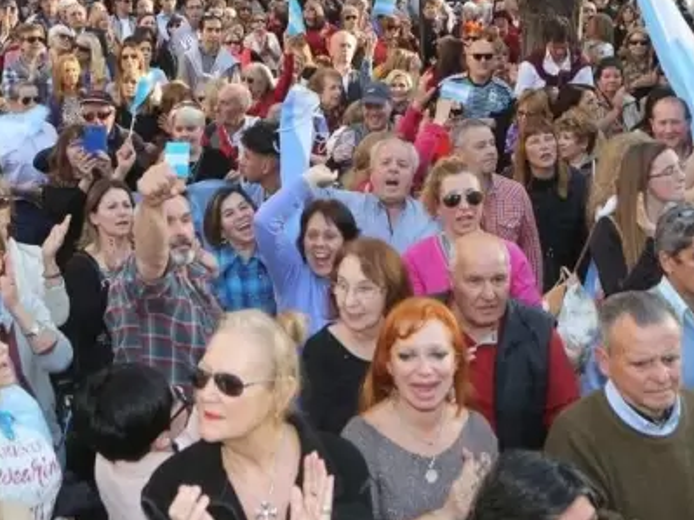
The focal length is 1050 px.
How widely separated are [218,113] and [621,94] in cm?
301

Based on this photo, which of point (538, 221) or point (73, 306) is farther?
point (538, 221)

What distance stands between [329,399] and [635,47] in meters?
7.39

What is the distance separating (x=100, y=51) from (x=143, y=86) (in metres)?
1.40

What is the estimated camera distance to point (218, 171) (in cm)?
646

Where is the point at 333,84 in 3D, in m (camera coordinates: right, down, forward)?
(-0.10, -1.30, 7.74)

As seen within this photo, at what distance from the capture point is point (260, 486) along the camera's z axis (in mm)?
2569

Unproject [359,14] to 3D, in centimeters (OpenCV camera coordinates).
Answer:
(13, -270, 1153)

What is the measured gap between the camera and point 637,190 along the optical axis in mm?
4526

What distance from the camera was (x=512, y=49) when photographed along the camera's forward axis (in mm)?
12407

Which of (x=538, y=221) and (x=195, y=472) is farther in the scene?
(x=538, y=221)

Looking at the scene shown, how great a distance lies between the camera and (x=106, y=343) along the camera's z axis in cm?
455

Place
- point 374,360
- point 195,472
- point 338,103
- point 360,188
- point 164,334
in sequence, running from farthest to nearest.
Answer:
1. point 338,103
2. point 360,188
3. point 164,334
4. point 374,360
5. point 195,472

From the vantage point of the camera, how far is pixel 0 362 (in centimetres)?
338

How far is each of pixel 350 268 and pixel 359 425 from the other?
2.31 feet

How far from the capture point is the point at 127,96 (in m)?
7.87

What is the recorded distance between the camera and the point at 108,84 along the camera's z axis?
337 inches

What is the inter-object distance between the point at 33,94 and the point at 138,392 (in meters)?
4.23

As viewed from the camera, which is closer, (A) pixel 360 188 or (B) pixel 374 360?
(B) pixel 374 360

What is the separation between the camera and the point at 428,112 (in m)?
7.46

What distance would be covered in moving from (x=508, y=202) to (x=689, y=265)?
1.57 meters

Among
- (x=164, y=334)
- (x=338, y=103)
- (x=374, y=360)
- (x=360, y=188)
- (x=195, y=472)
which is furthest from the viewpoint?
(x=338, y=103)

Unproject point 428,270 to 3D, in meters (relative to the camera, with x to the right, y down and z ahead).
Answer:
(0.33, 0.04, 4.28)
